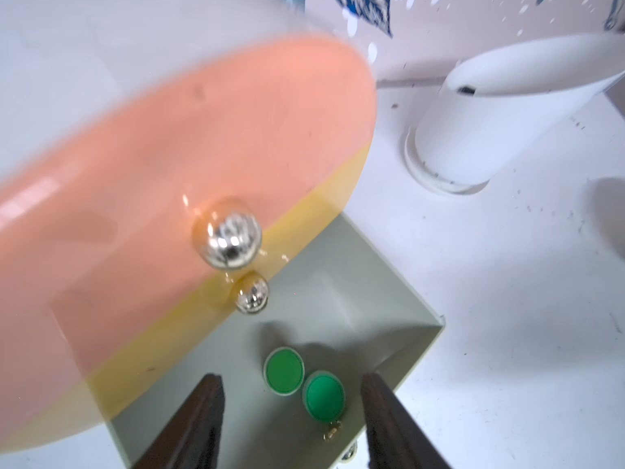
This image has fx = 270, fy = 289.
**Is the surface at (247, 279) farther from the camera than the surface at (442, 241), or is it the other way around?
[A] the surface at (442, 241)
[B] the surface at (247, 279)**
A

**Who's closer to the camera, the surface at (527, 366) or the surface at (465, 206)?
[A] the surface at (465, 206)
[B] the surface at (527, 366)**
B

**Which is at a greater distance from the camera, the surface at (440, 292) or the surface at (286, 422)?
[A] the surface at (286, 422)
[B] the surface at (440, 292)**
B

**How far is it from the surface at (442, 241) over to the surface at (527, 366)?
[A] 12 inches
[B] 27 inches
[C] 3 inches
[D] 6 inches**
D

**So how far away from us is the surface at (602, 347) in this picture?
[A] 13 inches
[B] 22 inches**
A

**Using depth, how far is the surface at (247, 279) from the surface at (440, 292)?
[A] 10 inches
[B] 5 inches
[C] 7 inches**
A

**Checking: how far is the surface at (465, 206) from the surface at (602, 347)?
[A] 8 inches
[B] 4 inches**
A

